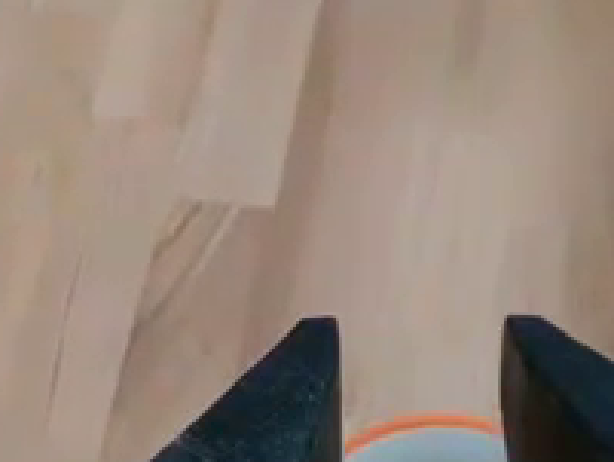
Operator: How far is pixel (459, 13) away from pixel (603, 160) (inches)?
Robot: 3.7 in.
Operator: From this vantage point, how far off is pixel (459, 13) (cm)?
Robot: 43.1 cm.
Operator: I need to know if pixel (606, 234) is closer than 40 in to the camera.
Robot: Yes.
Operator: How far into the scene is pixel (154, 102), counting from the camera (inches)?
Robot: 17.1 in.
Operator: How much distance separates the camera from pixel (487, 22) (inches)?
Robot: 16.8 in.
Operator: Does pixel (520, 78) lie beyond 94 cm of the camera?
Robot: No.
